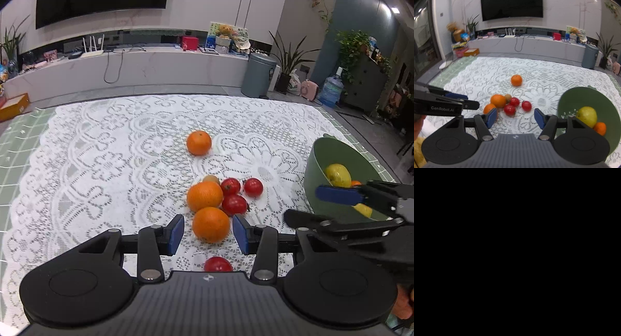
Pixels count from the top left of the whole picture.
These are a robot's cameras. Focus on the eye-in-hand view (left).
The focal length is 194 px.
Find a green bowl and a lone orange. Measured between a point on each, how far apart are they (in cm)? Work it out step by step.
Green bowl: at (314, 165), depth ≈ 26.0 cm
Lone orange: at (198, 143), depth ≈ 32.1 cm
Offset across the image ≈ 18.1 cm
Depth offset = 32.1 − 26.0 = 6.1 cm
Distance = √(offset across the image² + depth offset²) = √(18.1² + 6.1²) = 19.1 cm
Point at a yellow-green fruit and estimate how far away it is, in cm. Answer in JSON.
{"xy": [338, 175], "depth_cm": 28.7}
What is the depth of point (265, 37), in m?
1.631
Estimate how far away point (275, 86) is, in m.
1.910
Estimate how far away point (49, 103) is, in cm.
114.1
